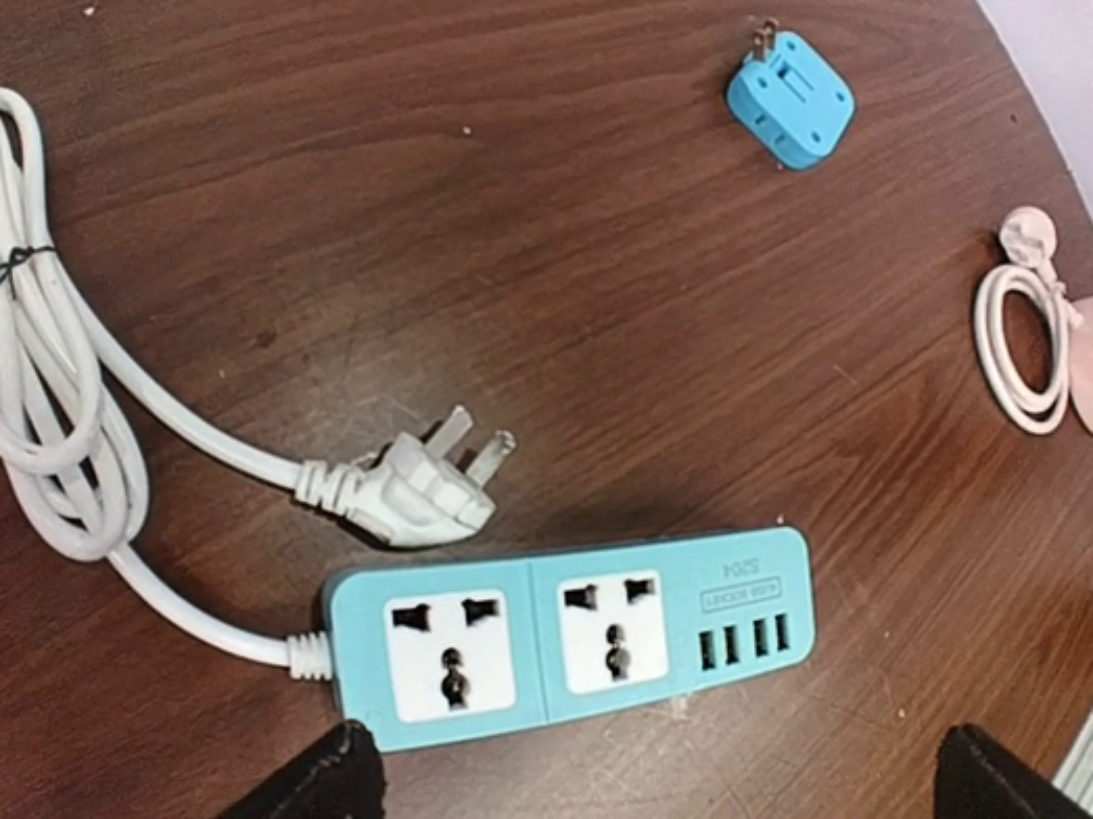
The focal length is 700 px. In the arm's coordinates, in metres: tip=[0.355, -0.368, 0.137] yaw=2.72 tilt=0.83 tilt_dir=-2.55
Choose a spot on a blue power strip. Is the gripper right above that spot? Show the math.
Blue power strip: at (454, 652)
Where the gripper would land: (477, 680)
Error right in the image ≈ -0.006 m
Error up in the image ≈ 0.007 m
Image right, in the arm's axes = (cos(yaw), sin(yaw)) = (cos(2.72), sin(2.72)) = (-0.912, 0.409)
Image up, in the arm's axes = (-sin(yaw), cos(yaw)) = (-0.409, -0.912)
Move = error right · image right + error up · image up = -0.006 · (-0.912, 0.409) + 0.007 · (-0.409, -0.912) = (0.003, -0.009) m
New position = tip + move = (0.355, -0.368) + (0.003, -0.009) = (0.358, -0.377) m
Distance to move = √(0.003² + (-0.009)²) = 0.009 m
Lined up (within 0.02 m)? 0.009 < 0.02, so yes
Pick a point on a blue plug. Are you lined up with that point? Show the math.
Blue plug: at (784, 95)
Where the gripper would land: (477, 680)
Error right in the image ≈ 0.128 m
Error up in the image ≈ 0.245 m
Image right, in the arm's axes = (cos(yaw), sin(yaw)) = (cos(2.72), sin(2.72)) = (-0.912, 0.409)
Image up, in the arm's axes = (-sin(yaw), cos(yaw)) = (-0.409, -0.912)
Move = error right · image right + error up · image up = 0.128 · (-0.912, 0.409) + 0.245 · (-0.409, -0.912) = (-0.217, -0.171) m
New position = tip + move = (0.355, -0.368) + (-0.217, -0.171) = (0.138, -0.539) m
Distance to move = √((-0.217)² + (-0.171)²) = 0.276 m
Lined up (within 0.02 m)? 0.276 ≥ 0.02, so no
